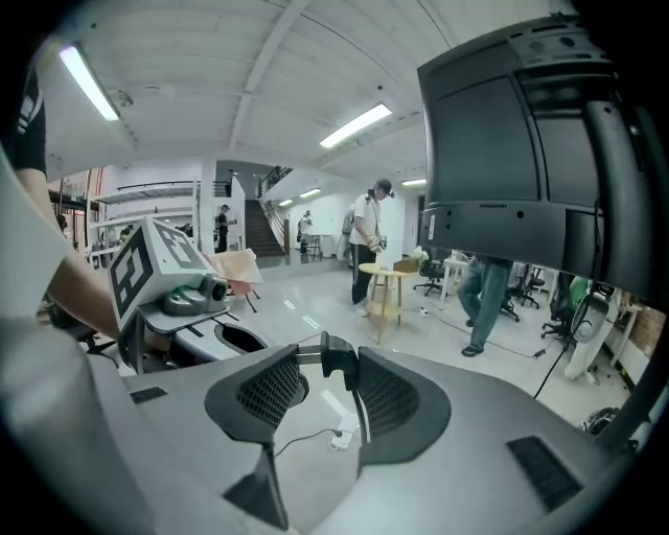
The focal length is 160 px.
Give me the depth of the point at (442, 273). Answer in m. Its depth is about 2.575 m.
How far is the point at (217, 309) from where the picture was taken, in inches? About 5.1 in.
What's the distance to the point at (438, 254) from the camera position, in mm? The camera is 2761 mm from the point at (438, 254).
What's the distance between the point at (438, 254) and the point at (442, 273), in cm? That's roughly 41.4 cm.
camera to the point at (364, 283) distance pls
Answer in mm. Estimated at 2036 mm.
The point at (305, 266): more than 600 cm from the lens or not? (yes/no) no
